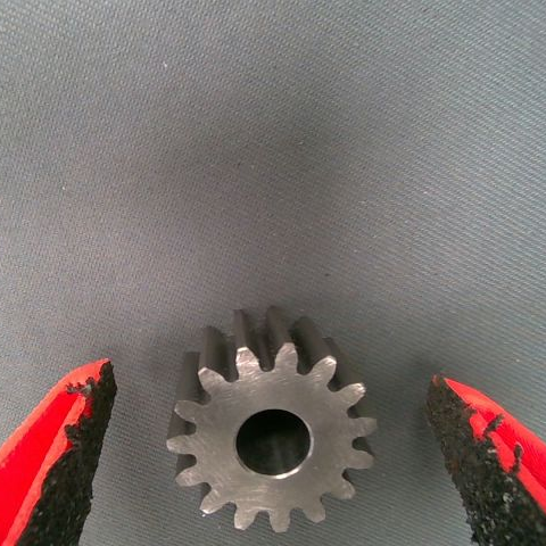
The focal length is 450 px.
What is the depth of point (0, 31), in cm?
9.1
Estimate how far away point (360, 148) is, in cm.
9.8
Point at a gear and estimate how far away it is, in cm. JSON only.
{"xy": [263, 429], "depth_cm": 9.9}
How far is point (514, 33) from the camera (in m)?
0.094
